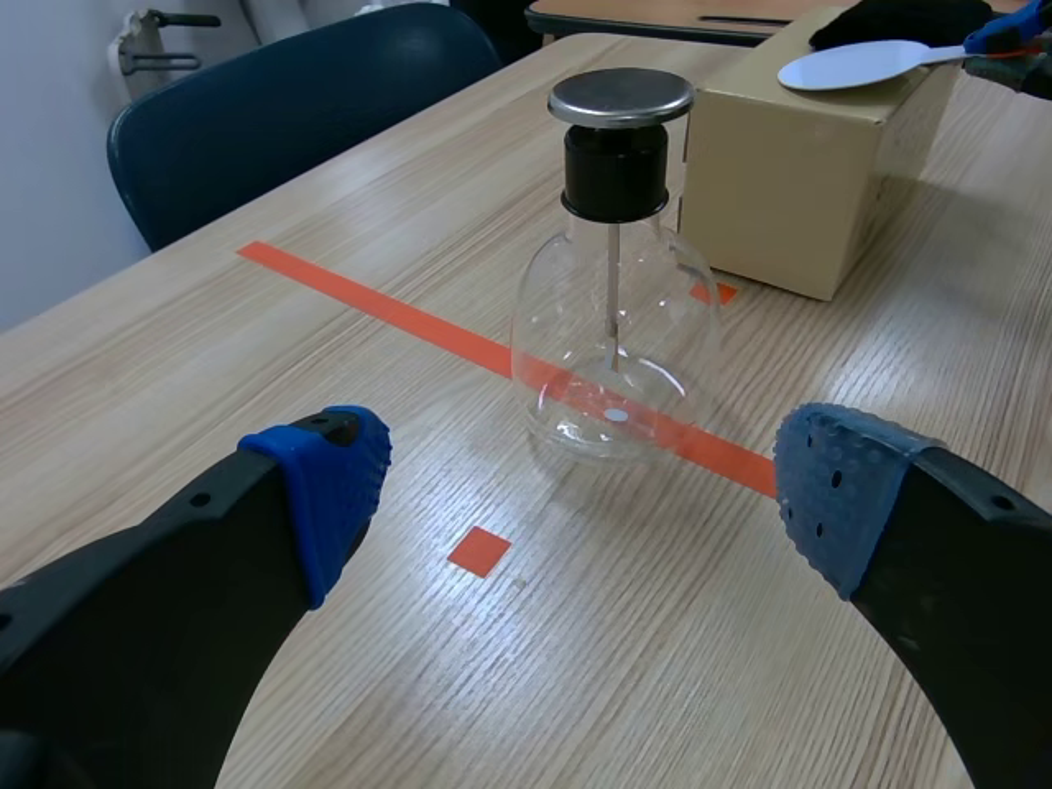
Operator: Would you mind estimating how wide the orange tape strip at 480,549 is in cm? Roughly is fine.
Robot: 2 cm
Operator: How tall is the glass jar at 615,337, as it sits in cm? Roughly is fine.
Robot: 16 cm
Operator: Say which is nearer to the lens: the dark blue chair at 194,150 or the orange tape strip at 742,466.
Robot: the orange tape strip
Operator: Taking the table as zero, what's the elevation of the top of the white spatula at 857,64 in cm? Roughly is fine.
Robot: 12 cm
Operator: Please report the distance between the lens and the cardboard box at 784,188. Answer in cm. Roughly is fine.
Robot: 34 cm
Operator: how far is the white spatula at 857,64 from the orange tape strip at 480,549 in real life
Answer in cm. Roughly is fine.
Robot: 31 cm
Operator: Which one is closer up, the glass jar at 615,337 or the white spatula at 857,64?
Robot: the glass jar
